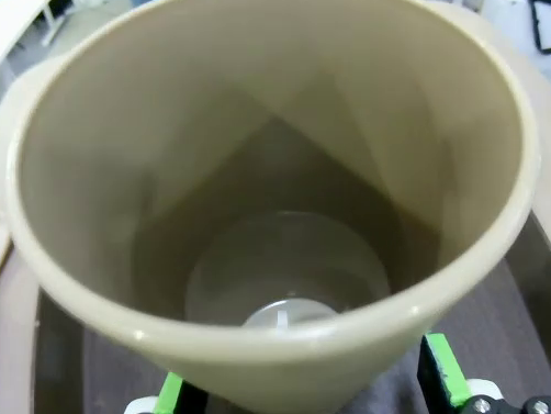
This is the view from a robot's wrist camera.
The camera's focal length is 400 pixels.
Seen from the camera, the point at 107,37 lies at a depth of 93mm.
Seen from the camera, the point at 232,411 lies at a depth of 174mm.
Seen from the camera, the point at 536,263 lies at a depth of 194mm.
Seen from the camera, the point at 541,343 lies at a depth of 178mm.
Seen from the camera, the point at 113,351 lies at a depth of 196mm.
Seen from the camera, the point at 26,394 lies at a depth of 181mm.
